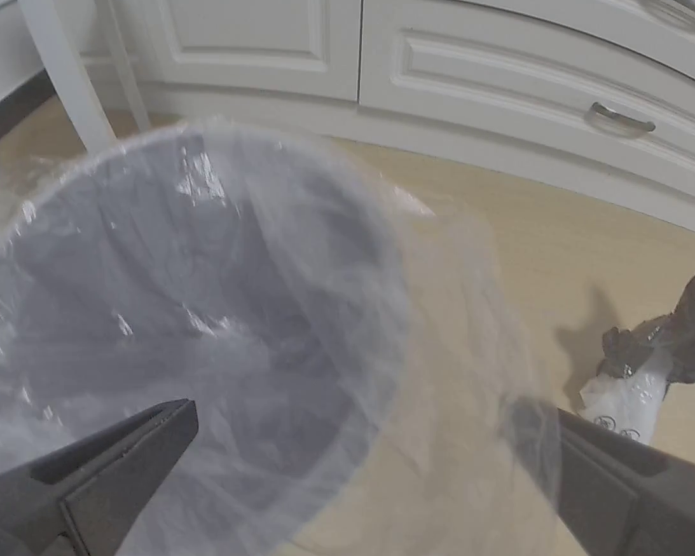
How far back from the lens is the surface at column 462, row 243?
Somewhere near 43.5 centimetres.
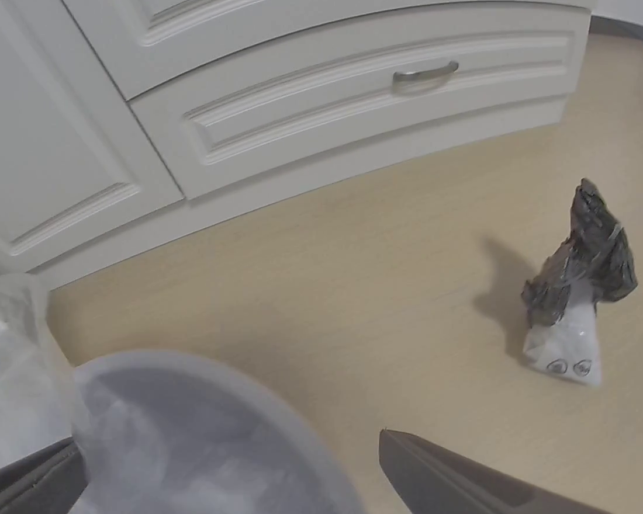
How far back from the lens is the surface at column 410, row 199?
Somewhere near 50.4 centimetres.
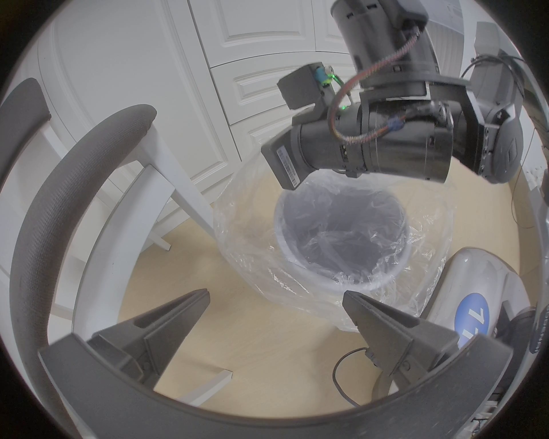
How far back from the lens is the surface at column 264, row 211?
Somewhere near 54.3 centimetres.
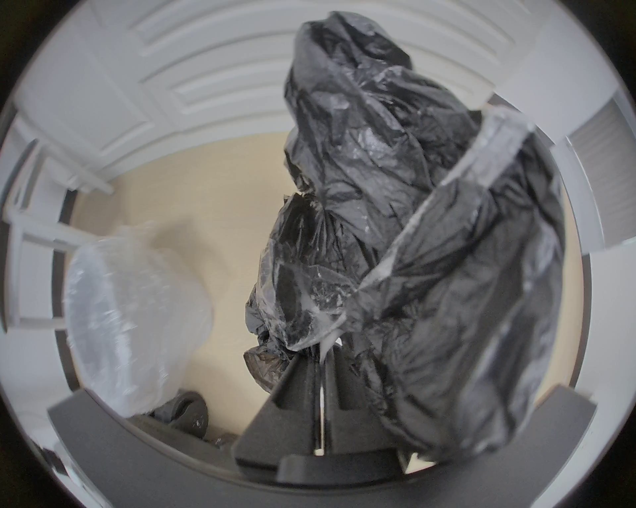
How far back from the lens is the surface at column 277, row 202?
Somewhere near 37.3 centimetres.
